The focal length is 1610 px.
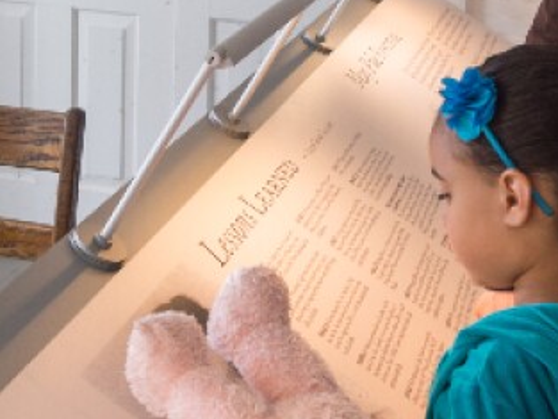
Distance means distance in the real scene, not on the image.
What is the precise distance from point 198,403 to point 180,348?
0.06m

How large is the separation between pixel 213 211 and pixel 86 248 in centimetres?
22

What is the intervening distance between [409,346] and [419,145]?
595 mm

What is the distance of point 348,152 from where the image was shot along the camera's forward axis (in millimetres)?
1840

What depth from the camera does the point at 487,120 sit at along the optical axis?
4.05 feet

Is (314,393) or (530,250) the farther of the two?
(530,250)

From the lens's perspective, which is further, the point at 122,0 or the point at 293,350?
the point at 122,0

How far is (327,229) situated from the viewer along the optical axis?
158cm

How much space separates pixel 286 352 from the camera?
107 centimetres

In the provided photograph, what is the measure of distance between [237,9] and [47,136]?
5.05 ft

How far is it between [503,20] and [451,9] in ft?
3.80

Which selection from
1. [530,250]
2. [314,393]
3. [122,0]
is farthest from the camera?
[122,0]

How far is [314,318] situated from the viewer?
1370 millimetres

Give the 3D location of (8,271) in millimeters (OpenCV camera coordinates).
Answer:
(-783, 179, 4691)

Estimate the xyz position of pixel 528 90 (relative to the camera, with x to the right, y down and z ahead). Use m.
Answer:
(0.19, -0.09, 1.23)

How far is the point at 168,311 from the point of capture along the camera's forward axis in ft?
3.79

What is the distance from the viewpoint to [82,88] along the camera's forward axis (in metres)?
4.60

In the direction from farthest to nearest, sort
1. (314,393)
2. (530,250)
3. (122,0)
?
(122,0)
(530,250)
(314,393)

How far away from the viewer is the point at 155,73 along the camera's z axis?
4524 millimetres

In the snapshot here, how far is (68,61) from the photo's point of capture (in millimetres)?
4596

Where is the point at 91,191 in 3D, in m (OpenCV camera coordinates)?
(-0.54, -0.05, 4.65)

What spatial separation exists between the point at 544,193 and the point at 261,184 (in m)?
0.41
